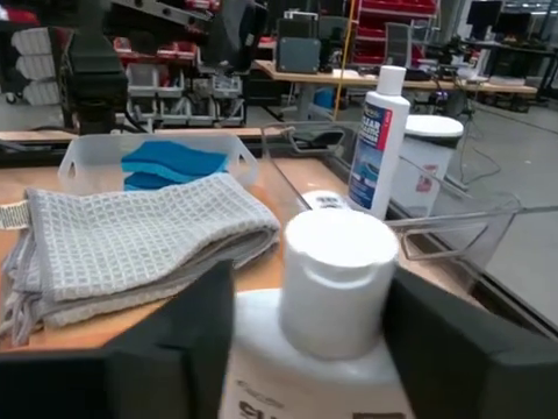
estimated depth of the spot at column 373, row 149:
43.3cm
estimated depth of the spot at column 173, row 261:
26.1cm
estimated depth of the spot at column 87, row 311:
23.6cm
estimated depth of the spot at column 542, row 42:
462.2cm
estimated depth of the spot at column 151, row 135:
46.8cm
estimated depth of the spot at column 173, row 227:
30.0cm
